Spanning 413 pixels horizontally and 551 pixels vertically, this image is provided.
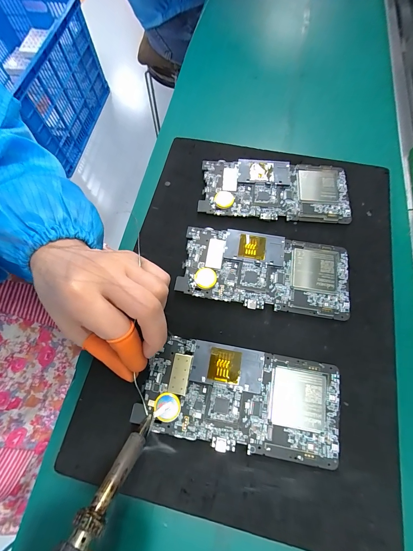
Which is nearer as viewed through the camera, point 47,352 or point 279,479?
point 279,479

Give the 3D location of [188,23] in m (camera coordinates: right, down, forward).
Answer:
(-0.045, -0.623, 0.635)

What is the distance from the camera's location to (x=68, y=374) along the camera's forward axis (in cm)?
32.3

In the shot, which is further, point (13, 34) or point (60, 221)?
point (13, 34)

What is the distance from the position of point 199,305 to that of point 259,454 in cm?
12.3

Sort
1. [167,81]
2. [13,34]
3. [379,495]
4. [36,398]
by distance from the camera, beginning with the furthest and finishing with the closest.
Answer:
[13,34] > [167,81] > [36,398] > [379,495]

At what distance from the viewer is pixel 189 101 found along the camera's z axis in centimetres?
91.6

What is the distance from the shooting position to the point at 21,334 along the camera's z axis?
276mm

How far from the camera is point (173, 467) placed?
19.0cm

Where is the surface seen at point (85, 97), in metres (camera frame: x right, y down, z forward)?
(-0.608, -0.890, 1.283)

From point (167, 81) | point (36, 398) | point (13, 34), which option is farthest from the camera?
point (13, 34)

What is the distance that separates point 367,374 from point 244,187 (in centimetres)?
20.6

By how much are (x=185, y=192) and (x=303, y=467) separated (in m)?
0.264

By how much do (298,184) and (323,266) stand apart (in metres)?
0.097

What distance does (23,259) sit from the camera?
0.213 metres

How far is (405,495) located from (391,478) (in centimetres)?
1.9

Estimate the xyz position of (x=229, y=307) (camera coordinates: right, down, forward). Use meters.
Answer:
(0.021, 0.029, 0.232)

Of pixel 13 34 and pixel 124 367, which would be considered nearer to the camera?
pixel 124 367

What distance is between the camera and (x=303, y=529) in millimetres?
176

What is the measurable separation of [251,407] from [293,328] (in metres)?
0.074

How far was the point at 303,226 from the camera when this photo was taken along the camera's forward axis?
25.9 cm

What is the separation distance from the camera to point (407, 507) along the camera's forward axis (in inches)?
7.36

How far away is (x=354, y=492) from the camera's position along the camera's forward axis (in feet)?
0.604
